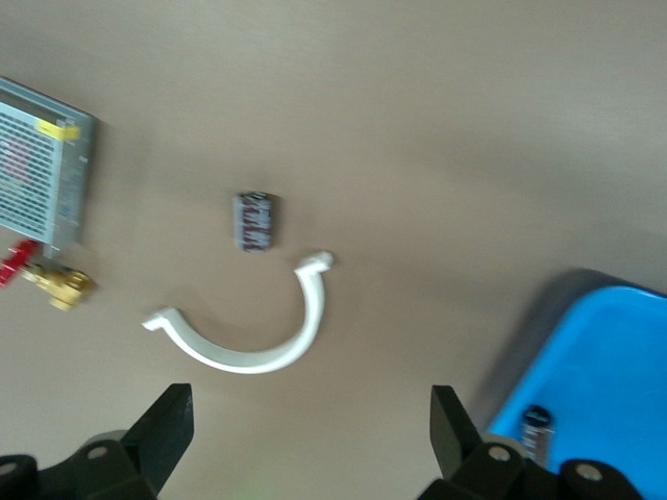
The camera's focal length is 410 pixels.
<question>Relative to the gripper's current aim, how far over and up or down is the grey box at [47, 135]? (in cm)</question>
<answer>21.9 centimetres to the left; 14.2 centimetres up</answer>
<question>How far forward is the grey box at [47, 135], measured from the fingertips along where the gripper points? (in cm)</question>
<answer>~16.6 centimetres</answer>
